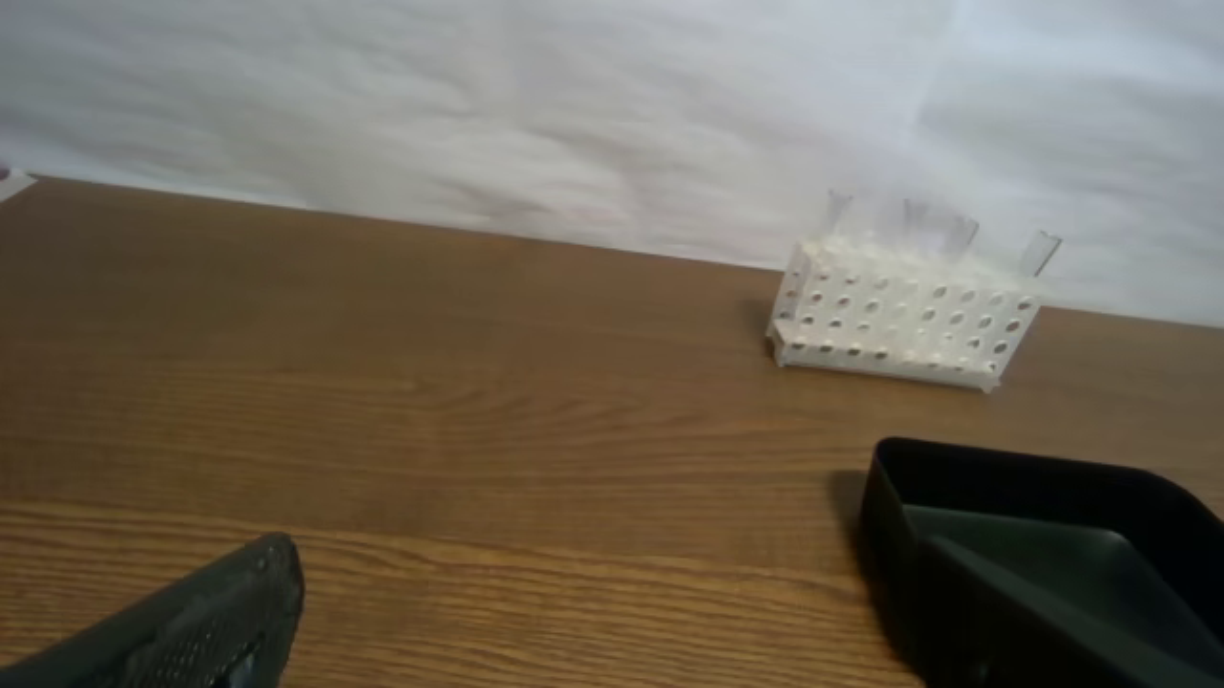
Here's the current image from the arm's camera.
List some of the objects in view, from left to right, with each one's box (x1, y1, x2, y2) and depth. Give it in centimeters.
white test tube rack: [767, 233, 1061, 392]; 46.3 cm
clear test tube: [819, 189, 853, 237]; 59.4 cm
black plastic tray: [861, 440, 1224, 688]; 33.6 cm
clear test tube: [901, 199, 929, 248]; 60.9 cm
clear test tube: [941, 216, 979, 260]; 62.0 cm
clear test tube: [1017, 231, 1061, 277]; 61.6 cm

